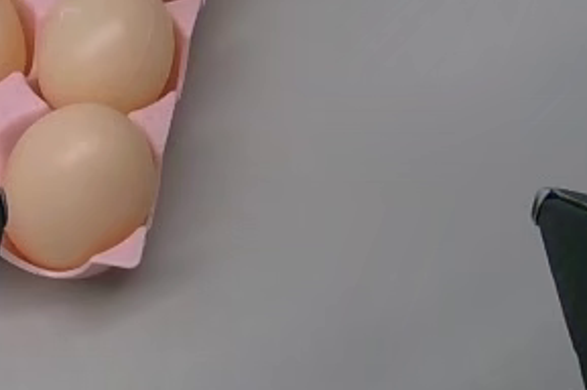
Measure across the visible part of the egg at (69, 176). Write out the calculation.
Actual size ≈ 3.7 cm
Edges: (38, 122), (111, 246)
Size in pixels = sqrt((111 - 38)^2 + (246 - 122)^2) = 144 px
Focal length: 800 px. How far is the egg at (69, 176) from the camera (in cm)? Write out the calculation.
Depth = focal length * actual size / size in pixels = 800 * 3.7 / 144 = 20.6 cm
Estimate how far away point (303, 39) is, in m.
0.290
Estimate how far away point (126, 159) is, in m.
0.201
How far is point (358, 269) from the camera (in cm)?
22.0
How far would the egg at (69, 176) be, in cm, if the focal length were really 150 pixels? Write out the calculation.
Depth = focal length * actual size / size in pixels = 150 * 3.7 / 144 = 3.9 cm
